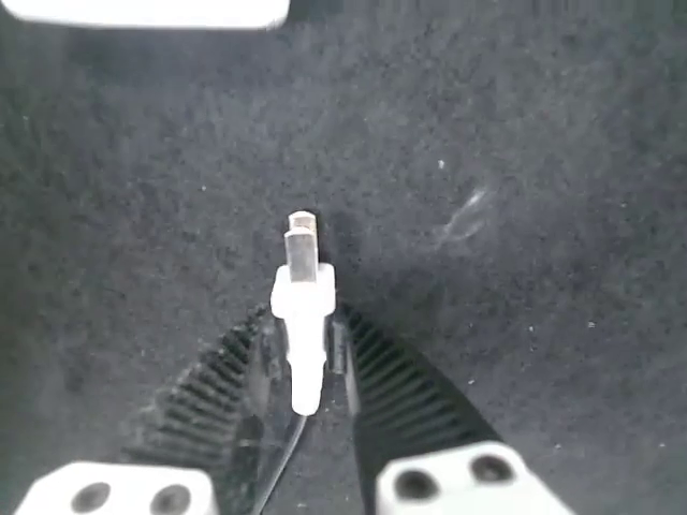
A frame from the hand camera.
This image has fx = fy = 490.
| the surface at (341, 350) distance to camera | 12cm |
| the surface at (46, 456) range from camera | 16cm |
| range the surface at (47, 341) to the surface at (321, 65) | 11cm |
